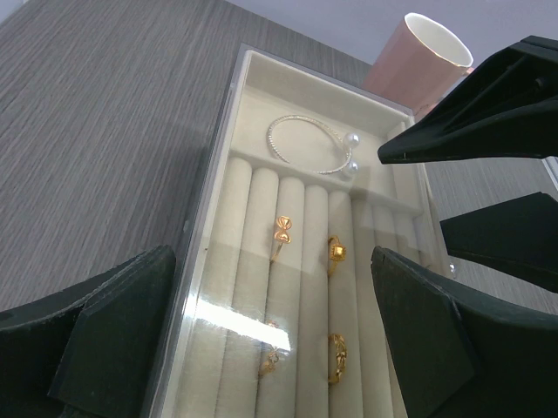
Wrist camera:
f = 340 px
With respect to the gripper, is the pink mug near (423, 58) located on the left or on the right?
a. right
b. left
a. right
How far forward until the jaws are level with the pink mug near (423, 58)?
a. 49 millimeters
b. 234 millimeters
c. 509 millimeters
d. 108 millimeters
b. 234 millimeters
